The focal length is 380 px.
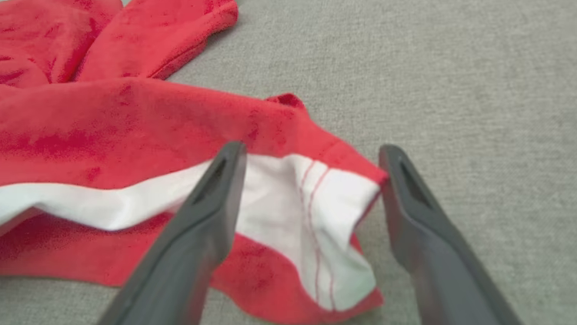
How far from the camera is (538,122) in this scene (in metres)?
0.137

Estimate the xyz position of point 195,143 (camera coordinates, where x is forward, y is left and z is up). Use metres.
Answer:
(0.154, 0.037, 0.008)

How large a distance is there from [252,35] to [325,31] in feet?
0.170

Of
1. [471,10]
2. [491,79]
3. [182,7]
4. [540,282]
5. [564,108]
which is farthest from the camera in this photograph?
[182,7]

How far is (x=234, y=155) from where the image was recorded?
0.330 ft

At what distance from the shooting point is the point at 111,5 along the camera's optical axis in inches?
10.98

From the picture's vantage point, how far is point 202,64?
0.237 metres

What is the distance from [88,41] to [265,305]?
0.717 feet

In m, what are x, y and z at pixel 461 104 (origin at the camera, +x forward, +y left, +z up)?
(0.153, -0.074, 0.025)

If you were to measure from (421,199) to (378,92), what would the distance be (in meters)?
0.096

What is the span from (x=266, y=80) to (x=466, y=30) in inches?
4.29

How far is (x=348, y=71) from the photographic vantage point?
0.621 ft

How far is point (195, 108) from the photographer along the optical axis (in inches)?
5.70

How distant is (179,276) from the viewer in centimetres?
7.3

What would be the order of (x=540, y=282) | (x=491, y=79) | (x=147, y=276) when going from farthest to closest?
(x=491, y=79), (x=540, y=282), (x=147, y=276)

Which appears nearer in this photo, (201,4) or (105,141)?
(105,141)

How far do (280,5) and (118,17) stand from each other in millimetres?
113

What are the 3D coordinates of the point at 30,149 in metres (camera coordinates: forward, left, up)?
(0.172, 0.114, 0.006)

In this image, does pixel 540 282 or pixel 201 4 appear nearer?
pixel 540 282

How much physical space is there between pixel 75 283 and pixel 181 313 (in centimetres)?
12.4

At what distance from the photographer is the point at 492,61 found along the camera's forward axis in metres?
0.163

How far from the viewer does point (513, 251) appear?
4.51 inches
